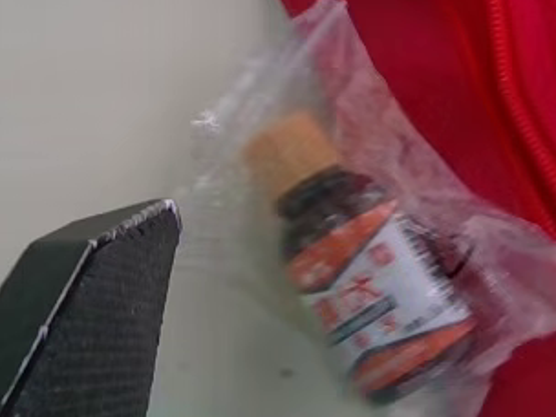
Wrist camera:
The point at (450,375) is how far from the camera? around 16.0 centimetres
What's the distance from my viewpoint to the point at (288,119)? around 17.2 centimetres
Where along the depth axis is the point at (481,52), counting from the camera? around 17.5 centimetres
